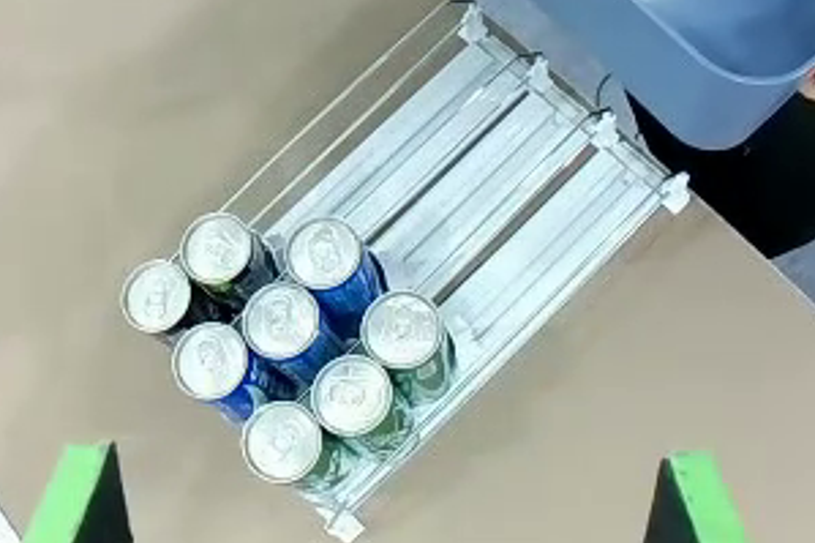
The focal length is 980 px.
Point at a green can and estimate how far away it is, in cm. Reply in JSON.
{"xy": [407, 334], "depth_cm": 61.4}
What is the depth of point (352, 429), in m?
0.597
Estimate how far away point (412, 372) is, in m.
0.618
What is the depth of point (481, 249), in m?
0.773
